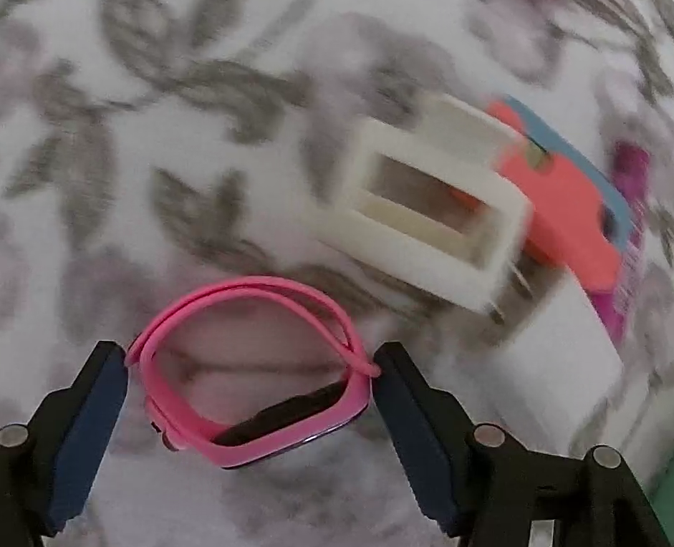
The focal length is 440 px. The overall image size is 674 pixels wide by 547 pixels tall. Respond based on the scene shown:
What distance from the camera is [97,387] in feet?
0.285

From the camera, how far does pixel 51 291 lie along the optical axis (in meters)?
0.111

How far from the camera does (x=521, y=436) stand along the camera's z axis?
0.134 meters

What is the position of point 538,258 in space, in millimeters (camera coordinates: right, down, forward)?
(66, -3, 132)

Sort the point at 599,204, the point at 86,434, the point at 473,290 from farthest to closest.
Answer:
the point at 599,204, the point at 473,290, the point at 86,434

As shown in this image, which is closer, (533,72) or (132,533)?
(132,533)

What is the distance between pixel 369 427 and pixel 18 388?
10.9 centimetres

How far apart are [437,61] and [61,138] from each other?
128 mm

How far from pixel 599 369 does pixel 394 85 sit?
0.119 m

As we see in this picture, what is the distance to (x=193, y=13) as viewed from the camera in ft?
0.402

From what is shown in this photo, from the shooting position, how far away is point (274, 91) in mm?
126

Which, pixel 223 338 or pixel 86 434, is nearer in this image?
pixel 86 434

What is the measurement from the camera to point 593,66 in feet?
0.485

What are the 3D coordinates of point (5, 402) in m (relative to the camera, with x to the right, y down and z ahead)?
(-0.102, 0.045, 0.106)

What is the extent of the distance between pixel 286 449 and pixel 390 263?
0.057 meters

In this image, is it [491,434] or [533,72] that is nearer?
[491,434]

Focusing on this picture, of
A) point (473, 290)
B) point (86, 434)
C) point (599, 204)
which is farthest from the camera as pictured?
point (599, 204)

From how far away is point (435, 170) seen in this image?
112 millimetres

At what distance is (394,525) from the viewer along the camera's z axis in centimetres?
12.6

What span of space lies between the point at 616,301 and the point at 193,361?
0.141 meters

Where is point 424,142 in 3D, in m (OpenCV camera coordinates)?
(0.024, -0.033, 0.111)

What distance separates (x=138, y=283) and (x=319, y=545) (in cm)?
10.0

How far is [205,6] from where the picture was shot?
12.3cm
